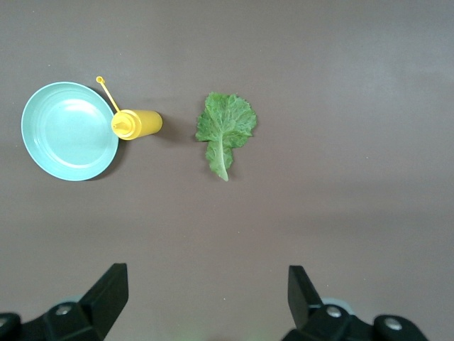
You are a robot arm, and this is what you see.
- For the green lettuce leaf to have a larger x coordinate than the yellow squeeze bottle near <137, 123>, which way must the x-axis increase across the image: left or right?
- Right
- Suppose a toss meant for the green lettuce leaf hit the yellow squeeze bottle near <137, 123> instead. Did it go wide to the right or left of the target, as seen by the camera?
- Left
